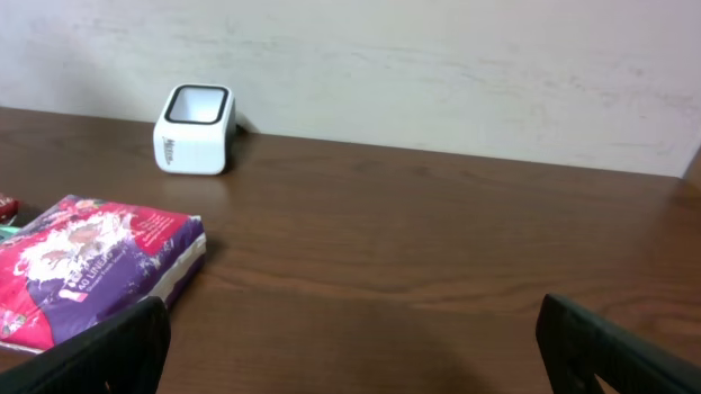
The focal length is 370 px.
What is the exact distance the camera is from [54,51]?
1.811 ft

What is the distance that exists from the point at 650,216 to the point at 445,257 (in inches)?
12.61

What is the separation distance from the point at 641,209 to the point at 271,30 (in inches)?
22.48

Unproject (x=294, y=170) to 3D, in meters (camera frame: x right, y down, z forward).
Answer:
(-0.078, -0.037, 0.510)

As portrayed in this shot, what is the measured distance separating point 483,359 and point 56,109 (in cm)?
72.9

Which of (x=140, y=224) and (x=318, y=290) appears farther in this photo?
(x=318, y=290)

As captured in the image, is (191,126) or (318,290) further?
(191,126)

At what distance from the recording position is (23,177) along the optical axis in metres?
0.441

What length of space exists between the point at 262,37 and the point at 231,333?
0.421 meters

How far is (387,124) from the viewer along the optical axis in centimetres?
58.7

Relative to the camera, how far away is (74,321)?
218 millimetres

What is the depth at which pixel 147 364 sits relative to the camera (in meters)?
0.083

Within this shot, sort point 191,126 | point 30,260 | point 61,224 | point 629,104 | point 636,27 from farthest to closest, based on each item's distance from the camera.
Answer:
point 629,104 > point 636,27 > point 191,126 > point 61,224 > point 30,260

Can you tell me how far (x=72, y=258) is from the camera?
24.6cm

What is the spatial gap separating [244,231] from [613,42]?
0.557 meters

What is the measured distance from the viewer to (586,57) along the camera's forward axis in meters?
0.521

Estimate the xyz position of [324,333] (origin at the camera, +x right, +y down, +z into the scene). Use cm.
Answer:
(-2.0, 10.7, 28.5)

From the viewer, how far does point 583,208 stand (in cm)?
48.4

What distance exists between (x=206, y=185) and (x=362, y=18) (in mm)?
312

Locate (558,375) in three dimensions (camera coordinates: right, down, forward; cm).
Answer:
(5.0, 4.3, 8.8)

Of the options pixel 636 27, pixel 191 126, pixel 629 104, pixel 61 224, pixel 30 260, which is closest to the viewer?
pixel 30 260

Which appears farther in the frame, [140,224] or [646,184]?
[646,184]

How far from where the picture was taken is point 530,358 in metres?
0.279
